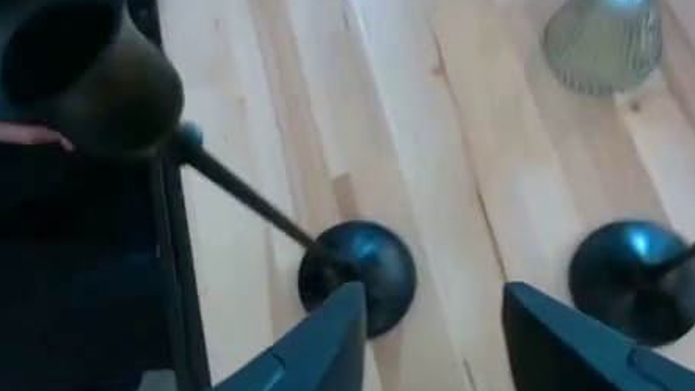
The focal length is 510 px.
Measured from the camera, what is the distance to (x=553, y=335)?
78 mm

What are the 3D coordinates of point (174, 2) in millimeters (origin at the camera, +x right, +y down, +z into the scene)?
(-125, -141, 394)

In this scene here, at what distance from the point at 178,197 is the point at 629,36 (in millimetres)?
289

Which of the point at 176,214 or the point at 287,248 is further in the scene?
the point at 176,214

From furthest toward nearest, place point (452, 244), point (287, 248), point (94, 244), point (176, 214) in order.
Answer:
point (94, 244) → point (176, 214) → point (287, 248) → point (452, 244)

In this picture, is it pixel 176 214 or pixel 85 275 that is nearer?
pixel 176 214

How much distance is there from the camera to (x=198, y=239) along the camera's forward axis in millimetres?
325

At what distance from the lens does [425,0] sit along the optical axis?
0.342 metres

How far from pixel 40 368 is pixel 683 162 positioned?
625 mm

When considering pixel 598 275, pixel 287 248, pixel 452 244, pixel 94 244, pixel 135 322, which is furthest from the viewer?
pixel 94 244

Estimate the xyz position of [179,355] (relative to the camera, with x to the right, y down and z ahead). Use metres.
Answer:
(-0.097, 0.094, 0.303)

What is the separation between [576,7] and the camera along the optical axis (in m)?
0.287

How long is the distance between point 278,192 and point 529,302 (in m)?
0.245

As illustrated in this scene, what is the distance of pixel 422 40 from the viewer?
1.092ft

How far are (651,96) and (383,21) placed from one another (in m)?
0.174

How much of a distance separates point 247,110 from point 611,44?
0.228 m

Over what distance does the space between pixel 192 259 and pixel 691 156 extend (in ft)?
0.978

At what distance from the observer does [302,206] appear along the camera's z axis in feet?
1.033

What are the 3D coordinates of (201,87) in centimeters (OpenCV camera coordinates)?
(-9.8, -7.3, 36.3)

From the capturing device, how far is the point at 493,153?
0.970 ft

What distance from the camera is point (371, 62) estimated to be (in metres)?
0.336

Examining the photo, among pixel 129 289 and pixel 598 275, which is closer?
pixel 598 275

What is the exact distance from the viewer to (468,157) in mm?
299
